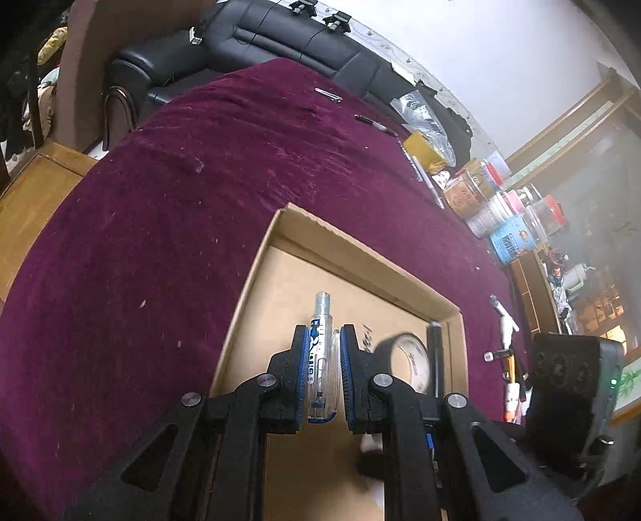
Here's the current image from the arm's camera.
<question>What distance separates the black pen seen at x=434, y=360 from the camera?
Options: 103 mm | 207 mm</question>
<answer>207 mm</answer>
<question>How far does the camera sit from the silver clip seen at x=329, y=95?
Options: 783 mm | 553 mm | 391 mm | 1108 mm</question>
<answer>391 mm</answer>
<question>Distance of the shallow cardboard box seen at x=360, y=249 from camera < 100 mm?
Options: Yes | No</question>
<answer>No</answer>
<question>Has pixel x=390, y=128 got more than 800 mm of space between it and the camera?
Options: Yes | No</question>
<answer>No</answer>
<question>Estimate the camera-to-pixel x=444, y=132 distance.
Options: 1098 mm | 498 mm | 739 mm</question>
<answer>1098 mm</answer>
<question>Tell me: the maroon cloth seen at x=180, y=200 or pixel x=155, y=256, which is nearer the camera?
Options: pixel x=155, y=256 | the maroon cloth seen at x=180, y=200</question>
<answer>pixel x=155, y=256</answer>
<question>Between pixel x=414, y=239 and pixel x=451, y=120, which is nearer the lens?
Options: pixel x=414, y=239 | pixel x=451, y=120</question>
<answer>pixel x=414, y=239</answer>
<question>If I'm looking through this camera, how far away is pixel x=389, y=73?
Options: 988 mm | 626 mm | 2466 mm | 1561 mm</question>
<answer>988 mm</answer>
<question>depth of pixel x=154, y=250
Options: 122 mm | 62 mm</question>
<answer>122 mm</answer>
